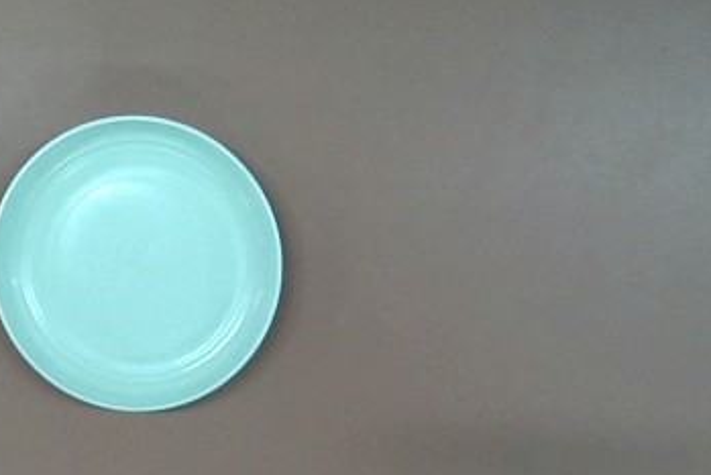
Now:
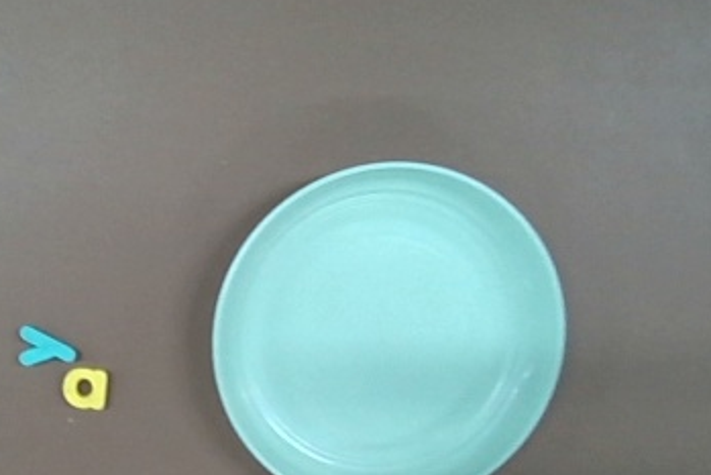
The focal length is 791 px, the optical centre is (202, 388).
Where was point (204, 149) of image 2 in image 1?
out of view
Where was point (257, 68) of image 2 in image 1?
[41, 34]
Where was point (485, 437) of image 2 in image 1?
[221, 355]
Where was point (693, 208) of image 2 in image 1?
[399, 175]
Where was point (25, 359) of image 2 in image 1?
out of view
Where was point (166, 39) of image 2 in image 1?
out of view
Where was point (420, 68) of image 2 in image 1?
[174, 43]
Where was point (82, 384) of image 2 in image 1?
out of view
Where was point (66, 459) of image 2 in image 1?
out of view
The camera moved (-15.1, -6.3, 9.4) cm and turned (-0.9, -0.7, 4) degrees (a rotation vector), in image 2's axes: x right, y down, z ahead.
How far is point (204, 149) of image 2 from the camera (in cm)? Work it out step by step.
Match in image 1: out of view, so can't triangulate
Depth ≈ 44.6 cm
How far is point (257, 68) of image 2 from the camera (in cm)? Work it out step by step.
Match in image 1: (41, 34)
Lens distortion: small
Corrected for the turn = (41, 34) rotated by (0.9, 0.7, -4) degrees = (25, 32)
Shift in x = 25 − 257 = -232 px
Pixels from centre = 25 − 202 = -177 px
Depth = (focal length × move right − pixels from centre × move ahead) / shift = (791 × (-15.1) − (-177) × 9.4) / (-232) = (-11944.1 − (-1663.8)) / (-232) = -10280.3 / (-232) = 44.3 cm
